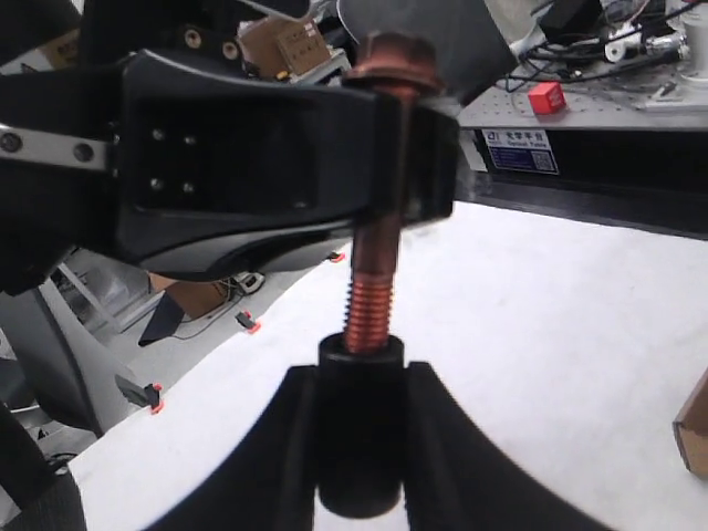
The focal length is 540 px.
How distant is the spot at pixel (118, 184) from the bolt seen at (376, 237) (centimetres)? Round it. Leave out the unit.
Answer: 7
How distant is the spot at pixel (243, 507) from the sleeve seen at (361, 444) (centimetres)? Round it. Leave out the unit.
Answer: 4
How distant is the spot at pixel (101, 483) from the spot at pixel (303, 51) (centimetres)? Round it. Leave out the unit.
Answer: 198
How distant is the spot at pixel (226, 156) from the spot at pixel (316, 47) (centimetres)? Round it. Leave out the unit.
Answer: 232
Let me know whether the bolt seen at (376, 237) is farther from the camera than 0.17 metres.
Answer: no
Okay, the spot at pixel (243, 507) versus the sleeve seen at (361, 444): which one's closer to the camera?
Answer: spot at pixel (243, 507)
